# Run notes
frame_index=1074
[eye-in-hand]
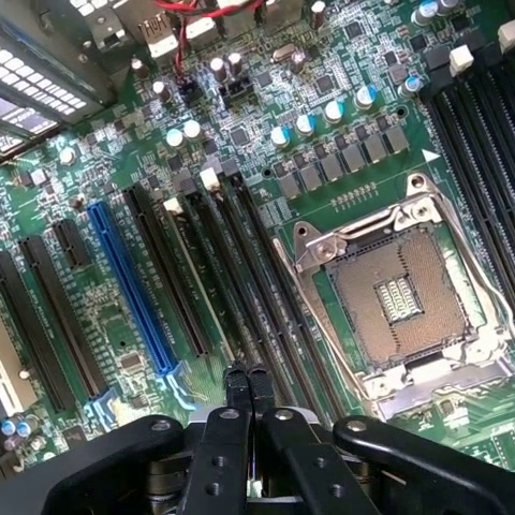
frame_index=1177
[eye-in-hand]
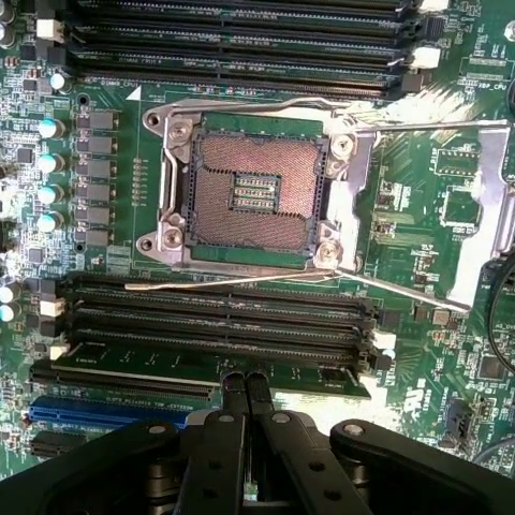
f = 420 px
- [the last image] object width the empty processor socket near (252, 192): 6 centimeters
